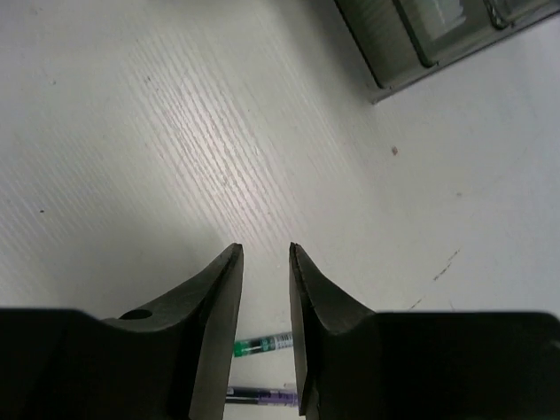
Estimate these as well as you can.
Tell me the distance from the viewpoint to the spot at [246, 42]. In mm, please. 240
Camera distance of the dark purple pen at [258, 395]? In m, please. 0.242
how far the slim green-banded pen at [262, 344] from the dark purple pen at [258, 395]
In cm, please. 3.7
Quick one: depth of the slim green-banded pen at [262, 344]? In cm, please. 24.2
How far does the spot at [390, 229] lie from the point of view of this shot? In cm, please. 27.7
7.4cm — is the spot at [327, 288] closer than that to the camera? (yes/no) no
